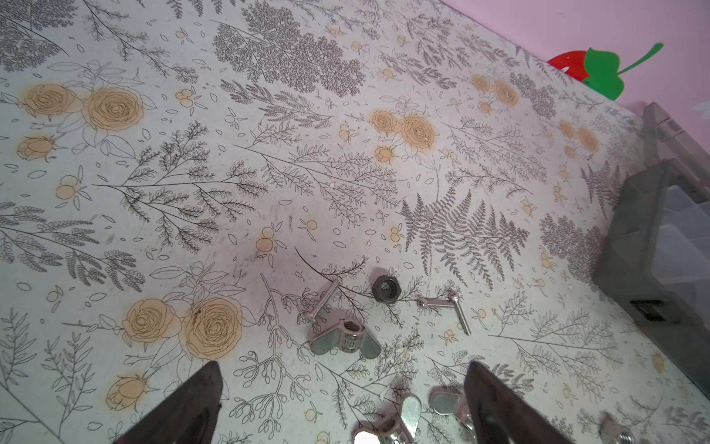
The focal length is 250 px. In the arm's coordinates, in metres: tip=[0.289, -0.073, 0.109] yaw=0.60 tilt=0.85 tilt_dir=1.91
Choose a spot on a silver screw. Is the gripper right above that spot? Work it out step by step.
Silver screw: at (309, 315)
Going straight down, the gripper lands at: (311, 349)
Offset right in the picture ≈ -0.003 m
Offset up in the picture ≈ 0.023 m
Picture right, in the arm's axes = (cos(yaw), sin(yaw)) = (cos(0.60), sin(0.60)) = (0.825, 0.565)
Picture up, in the arm's axes = (-sin(yaw), cos(yaw)) = (-0.565, 0.825)
Move = offset right × picture right + offset up × picture up = -0.003 × (0.825, 0.565) + 0.023 × (-0.565, 0.825) = (-0.015, 0.017) m
Goal = tip + move = (0.289, -0.073) + (-0.015, 0.017) = (0.274, -0.056) m
Distance to move = √((-0.015)² + 0.017²) = 0.023 m
Lined up (within 0.02 m)? 0.023 ≥ 0.02, so no
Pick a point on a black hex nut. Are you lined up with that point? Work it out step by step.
Black hex nut: at (385, 287)
Going straight down, the gripper lands at: (311, 349)
Offset right in the picture ≈ 0.063 m
Offset up in the picture ≈ 0.044 m
Picture right, in the arm's axes = (cos(yaw), sin(yaw)) = (cos(0.60), sin(0.60)) = (0.825, 0.565)
Picture up, in the arm's axes = (-sin(yaw), cos(yaw)) = (-0.565, 0.825)
Move = offset right × picture right + offset up × picture up = 0.063 × (0.825, 0.565) + 0.044 × (-0.565, 0.825) = (0.027, 0.072) m
Goal = tip + move = (0.289, -0.073) + (0.027, 0.072) = (0.316, -0.001) m
Distance to move = √(0.027² + 0.072²) = 0.077 m
Lined up (within 0.02 m)? 0.077 ≥ 0.02, so no
